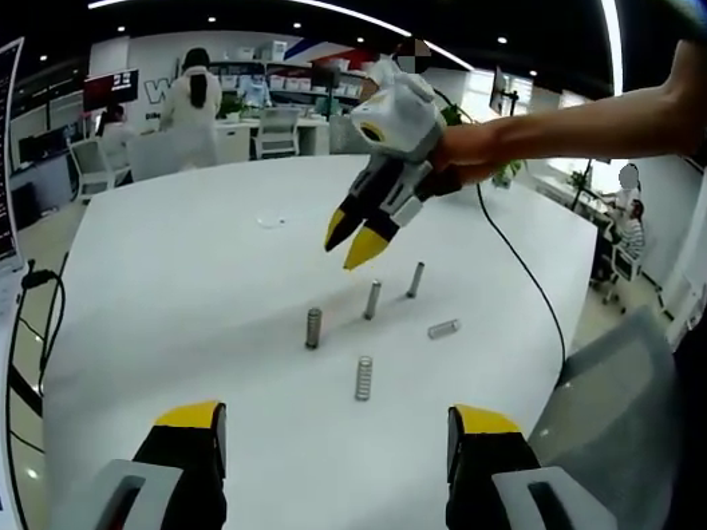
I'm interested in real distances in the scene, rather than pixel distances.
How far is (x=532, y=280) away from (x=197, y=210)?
31.11 inches

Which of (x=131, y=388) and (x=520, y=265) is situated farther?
(x=520, y=265)

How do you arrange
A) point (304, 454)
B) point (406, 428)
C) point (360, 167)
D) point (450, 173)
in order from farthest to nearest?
point (360, 167) > point (450, 173) > point (406, 428) > point (304, 454)

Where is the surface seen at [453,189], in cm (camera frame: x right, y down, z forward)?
(11.3, -8.6, 29.8)

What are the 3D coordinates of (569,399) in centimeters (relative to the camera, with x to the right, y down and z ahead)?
(32.6, 19.3, 29.4)

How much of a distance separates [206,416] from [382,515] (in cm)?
18.8

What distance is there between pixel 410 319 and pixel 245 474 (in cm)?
28.5

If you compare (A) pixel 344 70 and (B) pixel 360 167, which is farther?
(A) pixel 344 70

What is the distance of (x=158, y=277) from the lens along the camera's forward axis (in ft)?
1.231

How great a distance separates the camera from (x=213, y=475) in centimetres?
6.2

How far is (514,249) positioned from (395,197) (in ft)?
1.830

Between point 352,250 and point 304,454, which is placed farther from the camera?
point 352,250

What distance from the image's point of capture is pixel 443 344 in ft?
1.150

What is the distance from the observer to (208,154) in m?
1.159

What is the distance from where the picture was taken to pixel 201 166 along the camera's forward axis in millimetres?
1137

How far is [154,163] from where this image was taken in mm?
919

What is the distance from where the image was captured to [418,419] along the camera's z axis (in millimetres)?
253

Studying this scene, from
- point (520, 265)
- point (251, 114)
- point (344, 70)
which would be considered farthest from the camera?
point (344, 70)

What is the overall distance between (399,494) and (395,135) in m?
0.318

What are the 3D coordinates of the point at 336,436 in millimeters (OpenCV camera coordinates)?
(-14, 159, 228)

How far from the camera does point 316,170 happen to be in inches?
39.48

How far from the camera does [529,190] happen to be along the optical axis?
1588 mm

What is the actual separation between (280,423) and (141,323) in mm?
234
